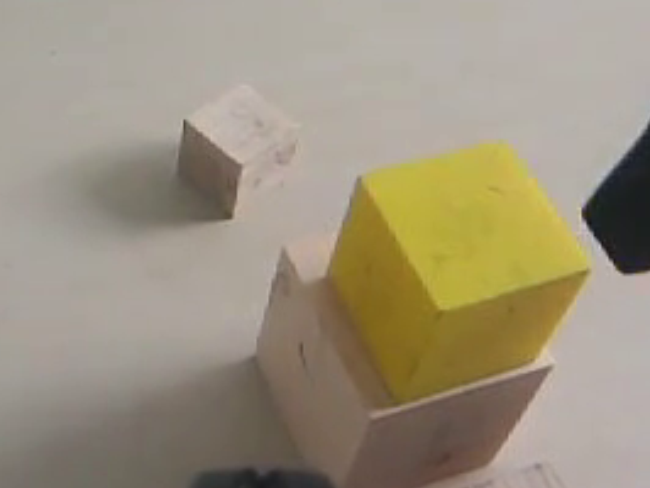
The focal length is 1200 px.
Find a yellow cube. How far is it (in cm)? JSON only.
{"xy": [455, 269], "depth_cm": 39.4}
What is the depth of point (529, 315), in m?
0.410
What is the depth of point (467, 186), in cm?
41.8
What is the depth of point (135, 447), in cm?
48.8
